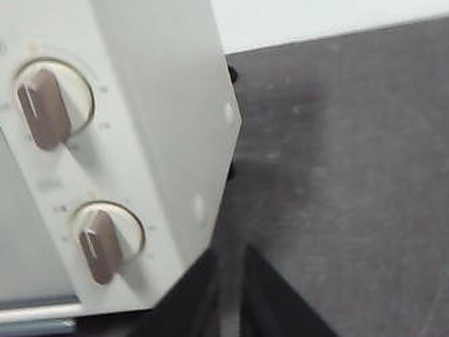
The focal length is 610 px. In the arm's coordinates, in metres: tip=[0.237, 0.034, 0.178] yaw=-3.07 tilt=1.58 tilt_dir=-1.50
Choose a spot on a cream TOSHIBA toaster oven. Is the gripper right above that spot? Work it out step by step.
Cream TOSHIBA toaster oven: at (14, 120)
Where the gripper would land: below the image
Offset right in the image ≈ -0.102 m
Offset up in the image ≈ 0.158 m
Image right, in the arm's axes = (cos(yaw), sin(yaw)) = (cos(-3.07), sin(-3.07)) = (-0.997, -0.072)
Image up, in the arm's axes = (-sin(yaw), cos(yaw)) = (0.072, -0.997)
Move = offset right × image right + offset up × image up = -0.102 × (-0.997, -0.072) + 0.158 × (0.072, -0.997) = (0.113, -0.150) m
Goal = tip + move = (0.237, 0.034) + (0.113, -0.150) = (0.350, -0.116) m
Distance to move = √(0.113² + (-0.150)²) = 0.188 m
Lined up (within 0.02 m)? 0.188 ≥ 0.02, so no
